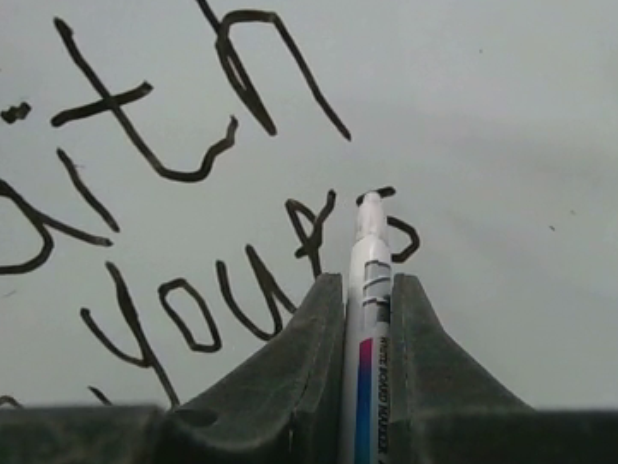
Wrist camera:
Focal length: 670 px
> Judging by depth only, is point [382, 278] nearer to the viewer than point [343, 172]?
yes
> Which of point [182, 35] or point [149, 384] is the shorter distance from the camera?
point [182, 35]
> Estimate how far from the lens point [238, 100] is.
21.1 cm
